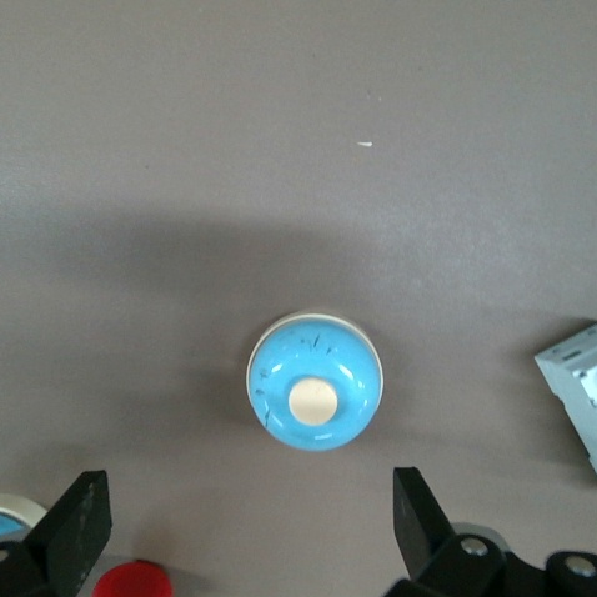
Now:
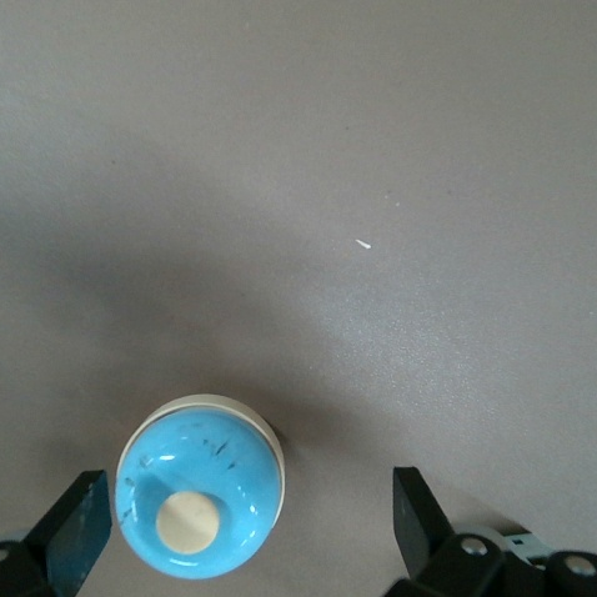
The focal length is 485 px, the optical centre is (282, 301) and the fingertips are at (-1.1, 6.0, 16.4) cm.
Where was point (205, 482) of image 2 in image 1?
[314, 369]
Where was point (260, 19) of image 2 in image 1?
[208, 3]
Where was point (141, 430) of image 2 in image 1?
[253, 357]
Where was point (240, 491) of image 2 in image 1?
[342, 367]
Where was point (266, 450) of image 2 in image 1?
[351, 333]
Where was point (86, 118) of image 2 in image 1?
[113, 141]
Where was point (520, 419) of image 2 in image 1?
[555, 231]
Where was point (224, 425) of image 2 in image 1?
[311, 325]
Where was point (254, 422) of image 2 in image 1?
[333, 317]
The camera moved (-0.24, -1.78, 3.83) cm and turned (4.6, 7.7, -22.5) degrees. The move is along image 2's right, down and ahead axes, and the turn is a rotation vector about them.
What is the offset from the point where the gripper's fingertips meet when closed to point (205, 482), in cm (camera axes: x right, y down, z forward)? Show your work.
In image 1: (314, 369)
Lens distortion: small
Corrected for the turn = (314, 369) rotated by (-4.6, -7.7, 22.5) degrees = (214, 403)
Parallax in y = 403 - 482 = -79 px
Pixels from centre = 403 - 301 = 102 px
Depth = (focal length * move down - pixels from centre * move ahead) / parallax = (485 * (-1.78) - 102 * 3.83) / (-79) = (-863.3 - 390.66) / (-79) = -1253.96 / (-79) = 15.9 cm
Right of the camera = (x - centre x) * depth / focal length = (205 - 282) * 15.9 / 485 = -2.5 cm
Down from the camera = (y - centre y) * depth / focal length = (482 - 301) * 15.9 / 485 = 5.9 cm
From the fingertips = (right, down, depth) - fingertips = (-2.5, 5.9, 15.9) - (-1.1, 6.0, 16.4) = (-1.4, -0.1, -0.5) cm
If I closed now, would that point be between the fingertips? yes
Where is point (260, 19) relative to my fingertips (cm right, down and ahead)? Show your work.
In image 1: (208, 3)
Lens distortion: small, but there's too little parallax to triangulate reliably
Depth by eye ~ 18.9 cm
Right of the camera = (x - centre x) * depth / focal length = (260 - 282) * 18.9 / 485 = -0.9 cm
Down from the camera = (y - centre y) * depth / focal length = (19 - 301) * 18.9 / 485 = -11.0 cm
From the fingertips = (right, down, depth) - fingertips = (-0.9, -11.0, 18.9) - (-1.1, 6.0, 16.4) = (0.2, -17.0, 2.5) cm
If I closed now, would that point be between the fingertips? no
